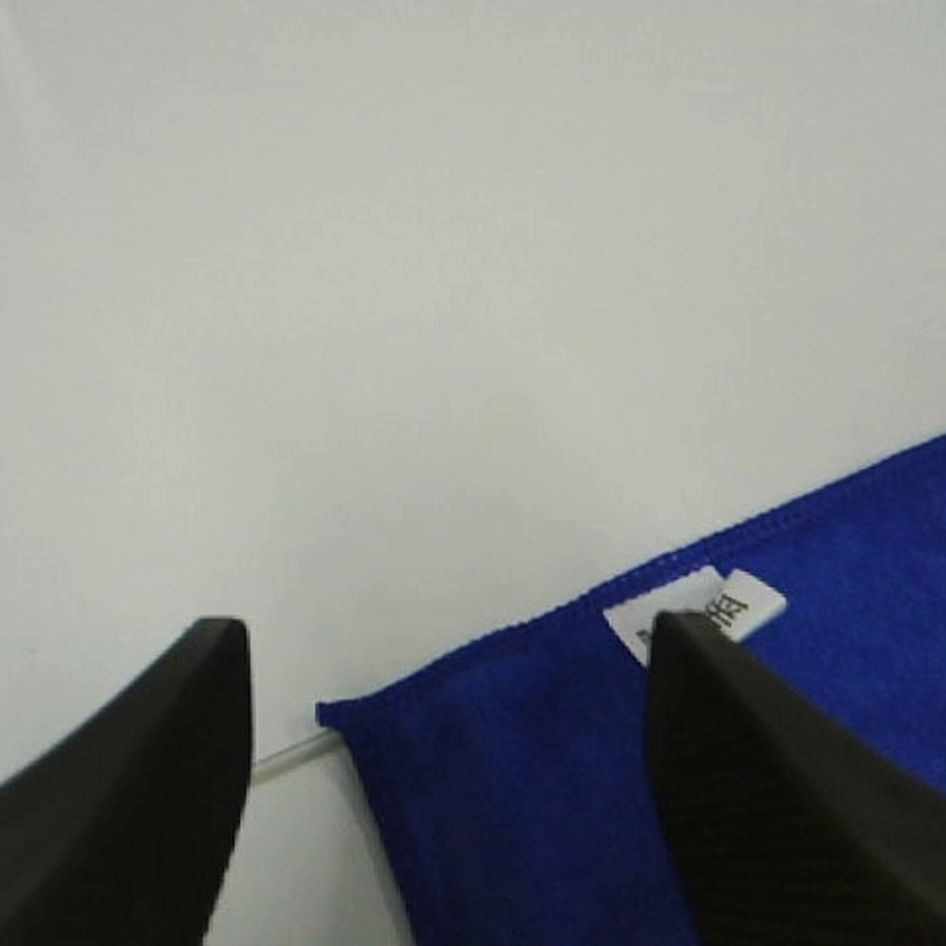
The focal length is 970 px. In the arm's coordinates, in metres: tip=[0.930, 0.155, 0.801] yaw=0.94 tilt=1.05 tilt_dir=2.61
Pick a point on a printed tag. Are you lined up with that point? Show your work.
Printed tag: pixel (631, 619)
Spot straight below the gripper: (499, 851)
Offset right in the picture ≈ 0.029 m
Offset up in the picture ≈ 0.045 m
Picture right, in the arm's axes = (cos(yaw), sin(yaw)) = (cos(0.94), sin(0.94)) = (0.590, 0.808)
Picture up, in the arm's axes = (-sin(yaw), cos(yaw)) = (-0.808, 0.590)
Move = offset right × picture right + offset up × picture up = 0.029 × (0.590, 0.808) + 0.045 × (-0.808, 0.590) = (-0.019, 0.050) m
Goal = tip + move = (0.930, 0.155) + (-0.019, 0.050) = (0.911, 0.205) m
Distance to move = √((-0.019)² + 0.050²) = 0.053 m
Lined up (within 0.02 m)? 0.053 ≥ 0.02, so no
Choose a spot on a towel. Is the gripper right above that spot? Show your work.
Towel: pixel (925, 570)
Spot straight below the gripper: (499, 851)
Offset right in the picture ≈ 0.089 m
Offset up in the picture ≈ 0.053 m
Picture right, in the arm's axes = (cos(yaw), sin(yaw)) = (cos(0.94), sin(0.94)) = (0.590, 0.808)
Picture up, in the arm's axes = (-sin(yaw), cos(yaw)) = (-0.808, 0.590)
Move = offset right × picture right + offset up × picture up = 0.089 × (0.590, 0.808) + 0.053 × (-0.808, 0.590) = (0.010, 0.103) m
Goal = tip + move = (0.930, 0.155) + (0.010, 0.103) = (0.940, 0.258) m
Distance to move = √(0.010² + 0.103²) = 0.103 m
Lined up (within 0.02 m)? 0.103 ≥ 0.02, so no
